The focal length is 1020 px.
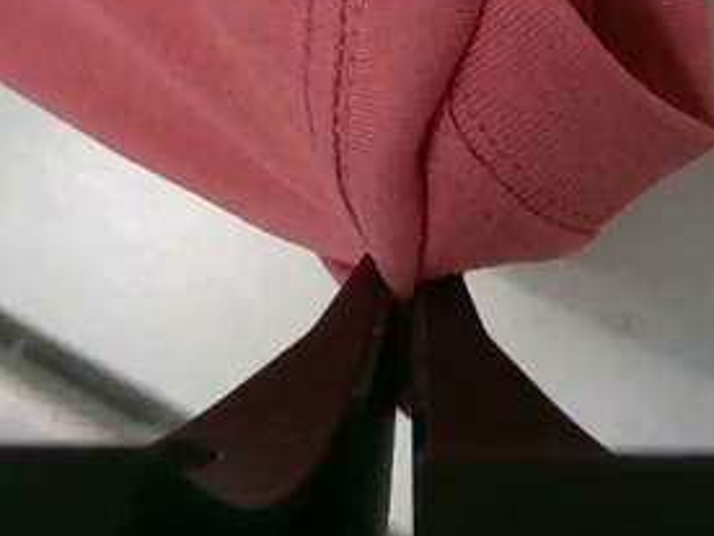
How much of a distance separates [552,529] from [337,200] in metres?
0.101

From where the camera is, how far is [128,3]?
0.155 m

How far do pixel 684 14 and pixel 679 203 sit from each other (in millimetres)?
43

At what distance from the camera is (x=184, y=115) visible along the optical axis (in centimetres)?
16.3

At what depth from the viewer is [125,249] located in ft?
0.840

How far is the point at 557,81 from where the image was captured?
0.114 meters

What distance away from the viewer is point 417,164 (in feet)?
0.409

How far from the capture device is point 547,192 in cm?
12.3

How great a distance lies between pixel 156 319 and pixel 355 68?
164mm

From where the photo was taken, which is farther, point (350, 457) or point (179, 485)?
point (350, 457)

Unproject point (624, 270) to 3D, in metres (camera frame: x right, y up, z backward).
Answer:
(0.046, 0.000, -0.171)

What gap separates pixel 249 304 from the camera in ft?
0.791

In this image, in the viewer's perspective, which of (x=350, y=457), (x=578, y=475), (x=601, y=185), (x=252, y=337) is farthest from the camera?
(x=252, y=337)

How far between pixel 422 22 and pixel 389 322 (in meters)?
0.034

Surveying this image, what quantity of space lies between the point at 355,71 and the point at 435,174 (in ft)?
0.054

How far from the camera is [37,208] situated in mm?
267

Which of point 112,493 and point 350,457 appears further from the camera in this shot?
point 350,457

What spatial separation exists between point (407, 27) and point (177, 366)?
182mm

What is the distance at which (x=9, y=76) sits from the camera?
0.185 meters

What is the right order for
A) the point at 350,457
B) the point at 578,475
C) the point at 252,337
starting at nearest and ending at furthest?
the point at 578,475
the point at 350,457
the point at 252,337

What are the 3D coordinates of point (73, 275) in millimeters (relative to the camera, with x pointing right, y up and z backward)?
(-74, -1, -278)

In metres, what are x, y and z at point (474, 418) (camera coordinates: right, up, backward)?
(0.010, -0.012, -0.085)
